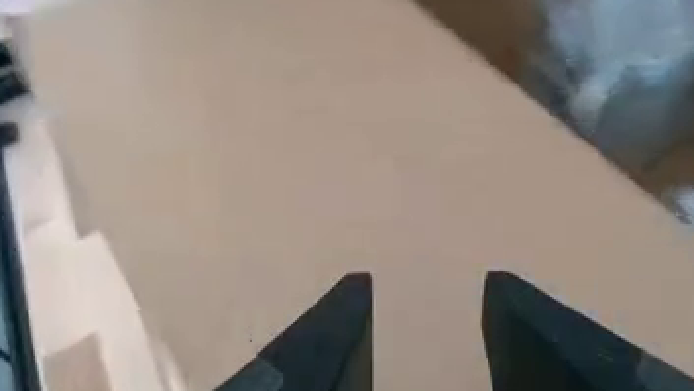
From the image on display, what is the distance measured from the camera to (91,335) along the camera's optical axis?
50.5 centimetres

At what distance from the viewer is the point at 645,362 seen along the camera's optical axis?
0.234ft

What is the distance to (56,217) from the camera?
1.900 ft

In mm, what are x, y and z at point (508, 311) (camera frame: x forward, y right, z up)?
(90, 23, -16)

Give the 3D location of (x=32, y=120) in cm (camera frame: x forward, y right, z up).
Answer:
(65.6, -31.7, 7.5)

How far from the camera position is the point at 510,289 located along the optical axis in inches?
3.75

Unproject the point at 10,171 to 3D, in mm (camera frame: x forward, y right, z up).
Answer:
(624, -321, 22)

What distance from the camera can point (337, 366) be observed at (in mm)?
70

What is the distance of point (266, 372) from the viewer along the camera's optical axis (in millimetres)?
69

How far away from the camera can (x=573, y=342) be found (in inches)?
3.01

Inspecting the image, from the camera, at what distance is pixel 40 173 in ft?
2.01

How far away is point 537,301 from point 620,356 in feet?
0.06

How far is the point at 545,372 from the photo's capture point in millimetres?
77
